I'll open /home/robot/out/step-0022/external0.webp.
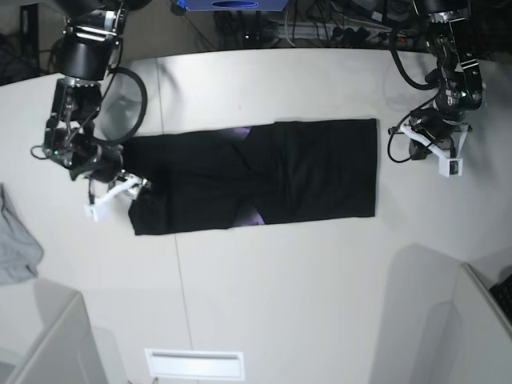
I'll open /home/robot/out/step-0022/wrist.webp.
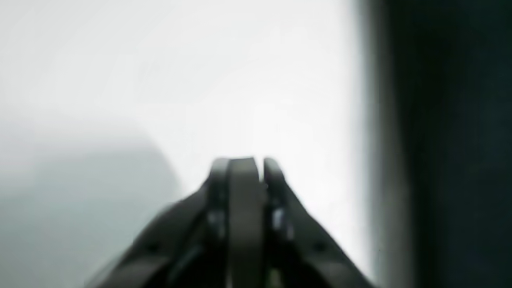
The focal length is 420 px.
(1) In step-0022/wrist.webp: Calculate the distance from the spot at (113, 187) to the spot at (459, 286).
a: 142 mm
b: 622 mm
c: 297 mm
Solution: a
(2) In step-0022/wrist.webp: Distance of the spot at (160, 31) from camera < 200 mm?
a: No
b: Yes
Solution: b
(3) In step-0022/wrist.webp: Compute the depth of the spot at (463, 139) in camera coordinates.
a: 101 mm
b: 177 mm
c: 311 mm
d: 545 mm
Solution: b
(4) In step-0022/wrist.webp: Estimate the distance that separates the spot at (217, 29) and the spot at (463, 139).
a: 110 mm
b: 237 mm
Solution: a
